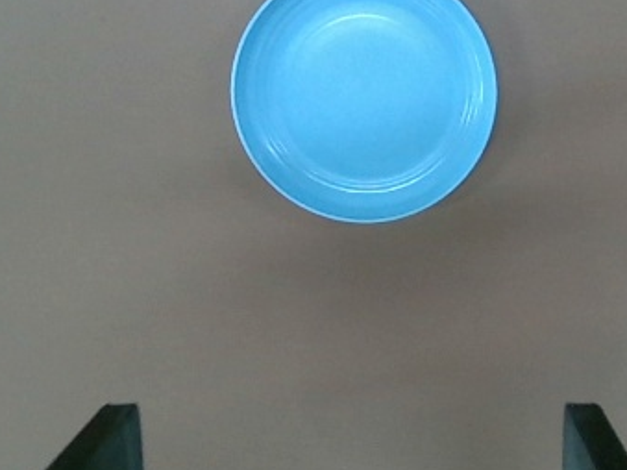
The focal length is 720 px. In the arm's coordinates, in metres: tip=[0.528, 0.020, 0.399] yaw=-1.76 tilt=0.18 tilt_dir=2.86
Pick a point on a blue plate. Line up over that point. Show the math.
Blue plate: at (367, 89)
Where the gripper would land: (393, 93)
Offset right in the image ≈ -0.020 m
Offset up in the image ≈ 0.003 m
Image right, in the arm's axes = (cos(yaw), sin(yaw)) = (cos(-1.76), sin(-1.76)) = (-0.188, -0.982)
Image up, in the arm's axes = (-sin(yaw), cos(yaw)) = (0.982, -0.188)
Move = offset right · image right + offset up · image up = -0.020 · (-0.188, -0.982) + 0.003 · (0.982, -0.188) = (0.007, 0.019) m
New position = tip + move = (0.528, 0.020) + (0.007, 0.019) = (0.535, 0.039) m
Distance to move = √(0.007² + 0.019²) = 0.02025 m
Already lined up (within 0.02 m)? 0.02025 ≥ 0.02, so no
